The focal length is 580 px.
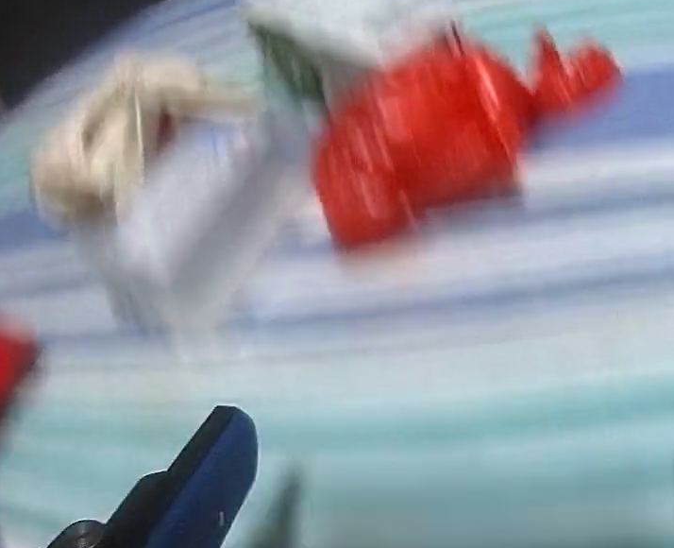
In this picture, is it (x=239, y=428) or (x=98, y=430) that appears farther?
(x=98, y=430)

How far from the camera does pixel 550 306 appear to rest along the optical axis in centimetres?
14.4

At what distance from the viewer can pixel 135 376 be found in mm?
190

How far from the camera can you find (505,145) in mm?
166

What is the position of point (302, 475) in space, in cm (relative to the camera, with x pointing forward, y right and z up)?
(14.4, -1.1, -5.2)

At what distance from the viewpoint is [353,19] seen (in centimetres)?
18.7

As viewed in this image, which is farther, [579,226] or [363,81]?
[363,81]

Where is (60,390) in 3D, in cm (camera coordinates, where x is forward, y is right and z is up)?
(20.2, -10.9, -4.4)

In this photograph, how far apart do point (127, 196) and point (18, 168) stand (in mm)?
218

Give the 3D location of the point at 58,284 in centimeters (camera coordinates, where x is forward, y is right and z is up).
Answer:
(24.3, -12.9, -0.6)

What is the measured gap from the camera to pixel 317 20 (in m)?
0.193

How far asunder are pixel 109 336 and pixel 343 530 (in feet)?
0.401

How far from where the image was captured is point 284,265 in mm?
192

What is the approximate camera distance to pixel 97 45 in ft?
1.411

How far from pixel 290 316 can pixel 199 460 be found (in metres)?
0.083

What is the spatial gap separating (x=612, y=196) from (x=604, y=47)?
0.265ft

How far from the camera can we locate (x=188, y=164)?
0.613 feet

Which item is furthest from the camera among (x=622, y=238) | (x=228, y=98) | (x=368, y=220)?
(x=228, y=98)

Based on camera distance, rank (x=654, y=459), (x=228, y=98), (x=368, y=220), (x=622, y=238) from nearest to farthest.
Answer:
(x=654, y=459)
(x=622, y=238)
(x=368, y=220)
(x=228, y=98)

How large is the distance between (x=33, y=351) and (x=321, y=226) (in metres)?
0.140

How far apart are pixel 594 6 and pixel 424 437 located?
20.1 centimetres

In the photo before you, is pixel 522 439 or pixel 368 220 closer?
pixel 522 439

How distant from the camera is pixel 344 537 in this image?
0.130 metres
